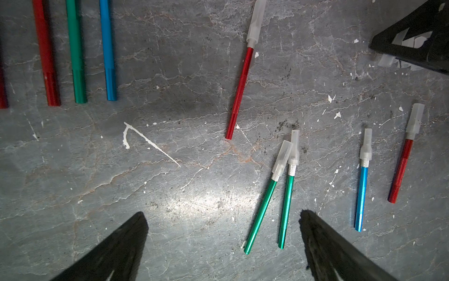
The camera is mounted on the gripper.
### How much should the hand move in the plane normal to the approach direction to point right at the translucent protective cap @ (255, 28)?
right by 1.3 inches / up by 4.2 inches

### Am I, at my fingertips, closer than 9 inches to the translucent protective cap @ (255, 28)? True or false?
true

